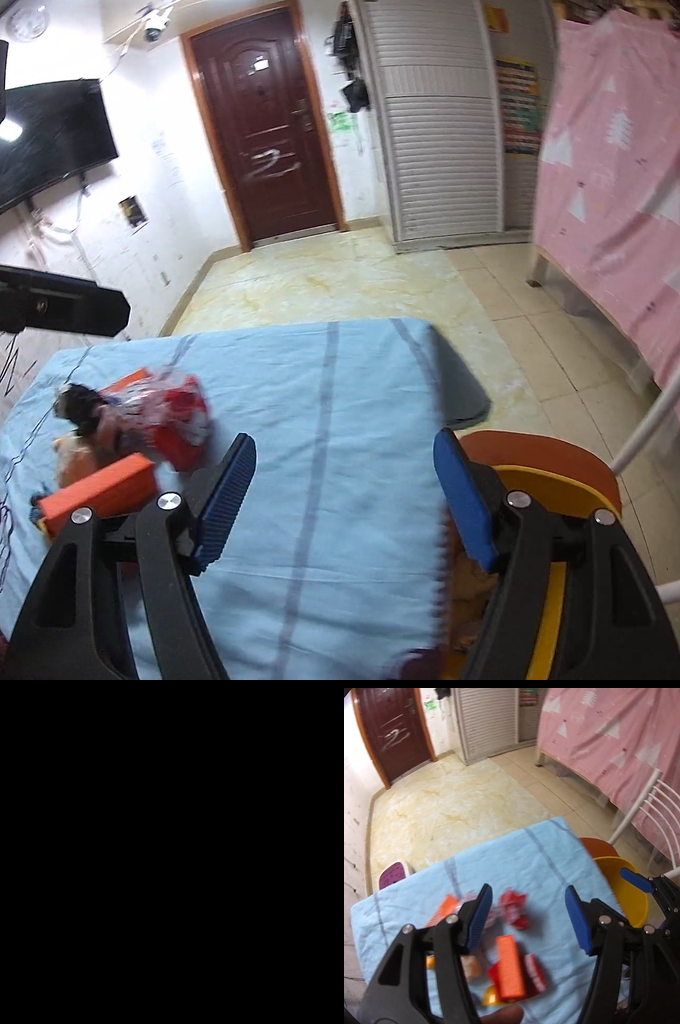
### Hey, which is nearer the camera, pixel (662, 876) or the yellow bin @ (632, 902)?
pixel (662, 876)

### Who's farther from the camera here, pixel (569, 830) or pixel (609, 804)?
pixel (609, 804)

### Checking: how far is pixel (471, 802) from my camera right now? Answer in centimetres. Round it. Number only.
140

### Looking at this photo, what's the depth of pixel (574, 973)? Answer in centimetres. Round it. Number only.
18

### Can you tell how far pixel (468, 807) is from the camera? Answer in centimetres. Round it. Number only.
137

